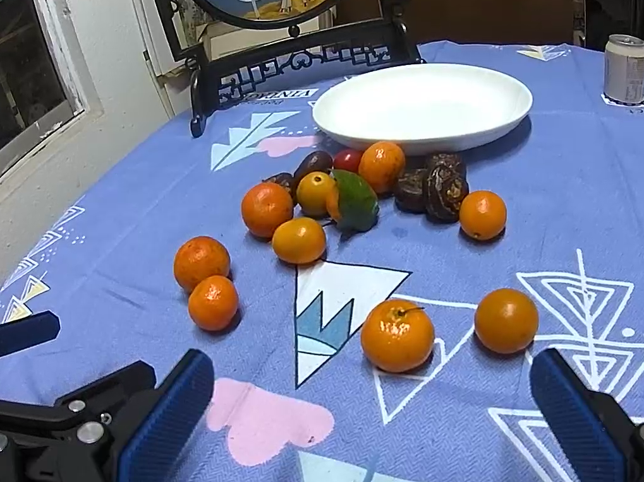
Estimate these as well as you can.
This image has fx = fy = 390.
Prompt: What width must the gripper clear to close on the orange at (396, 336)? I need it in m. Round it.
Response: 0.04 m.

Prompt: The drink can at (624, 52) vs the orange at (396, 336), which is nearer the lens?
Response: The orange.

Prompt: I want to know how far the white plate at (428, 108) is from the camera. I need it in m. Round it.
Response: 0.46 m.

